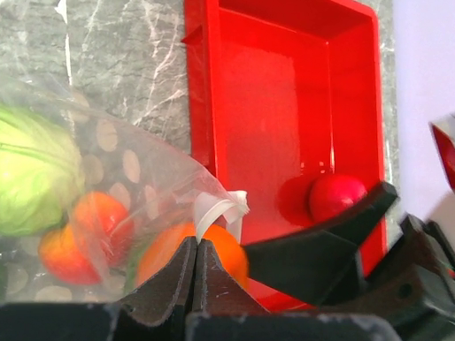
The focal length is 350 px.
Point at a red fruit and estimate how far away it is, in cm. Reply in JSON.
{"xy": [334, 192], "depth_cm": 46.5}
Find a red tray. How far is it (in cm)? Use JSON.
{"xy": [284, 66], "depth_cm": 48.4}
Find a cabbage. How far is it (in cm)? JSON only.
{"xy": [9, 174], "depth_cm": 22.7}
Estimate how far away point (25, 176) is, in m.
0.23
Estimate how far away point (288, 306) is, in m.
0.47
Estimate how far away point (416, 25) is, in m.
0.66
